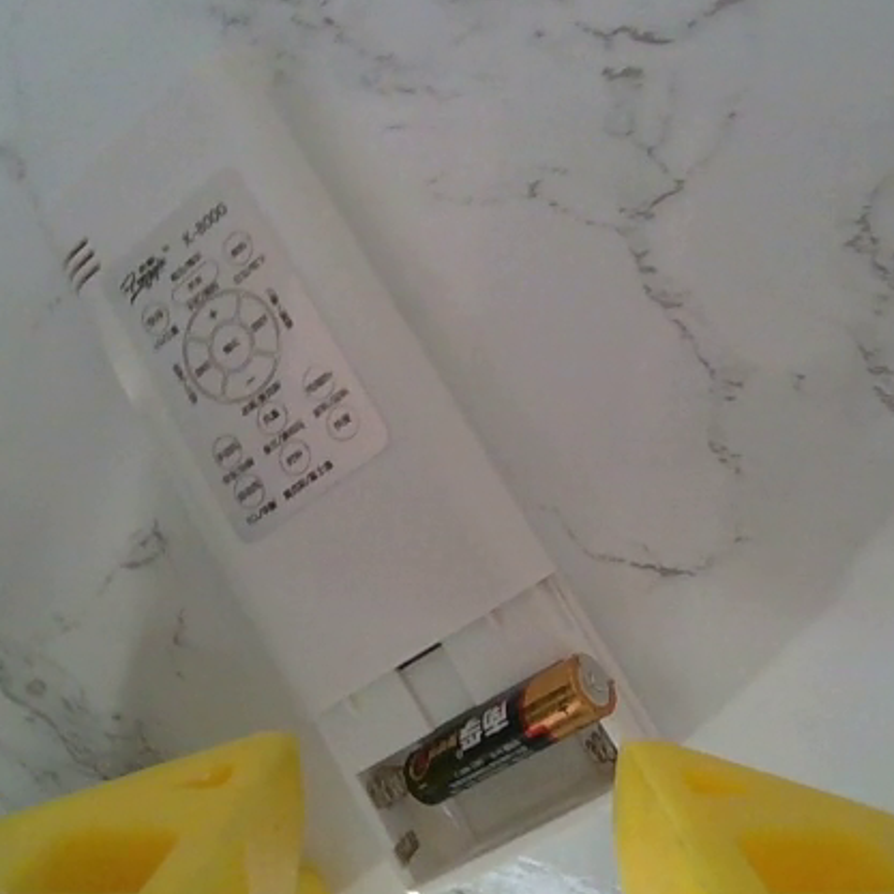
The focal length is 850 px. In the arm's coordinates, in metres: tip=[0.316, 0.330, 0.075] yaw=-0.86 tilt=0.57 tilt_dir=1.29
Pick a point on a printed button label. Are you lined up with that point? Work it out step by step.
Printed button label: pixel (241, 371)
Spot straight below the gripper: (546, 694)
Offset right in the image ≈ -0.056 m
Offset up in the image ≈ 0.053 m
Image right, in the arm's axes = (cos(yaw), sin(yaw)) = (cos(-0.86), sin(-0.86)) = (0.652, -0.758)
Image up, in the arm's axes = (-sin(yaw), cos(yaw)) = (0.758, 0.652)
Move = offset right × image right + offset up × image up = -0.056 × (0.652, -0.758) + 0.053 × (0.758, 0.652) = (0.004, 0.077) m
Goal = tip + move = (0.316, 0.330) + (0.004, 0.077) = (0.320, 0.407) m
Length of the move = √(0.004² + 0.077²) = 0.077 m
Lined up (within 0.02 m)? 0.077 ≥ 0.02, so no
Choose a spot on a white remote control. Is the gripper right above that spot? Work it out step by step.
White remote control: pixel (331, 515)
Spot straight below the gripper: (546, 694)
Offset right in the image ≈ -0.039 m
Offset up in the image ≈ 0.027 m
Image right, in the arm's axes = (cos(yaw), sin(yaw)) = (cos(-0.86), sin(-0.86)) = (0.652, -0.758)
Image up, in the arm's axes = (-sin(yaw), cos(yaw)) = (0.758, 0.652)
Move = offset right × image right + offset up × image up = -0.039 × (0.652, -0.758) + 0.027 × (0.758, 0.652) = (-0.005, 0.047) m
Goal = tip + move = (0.316, 0.330) + (-0.005, 0.047) = (0.311, 0.377) m
Length of the move = √((-0.005)² + 0.047²) = 0.047 m
Lined up (within 0.02 m)? 0.047 ≥ 0.02, so no
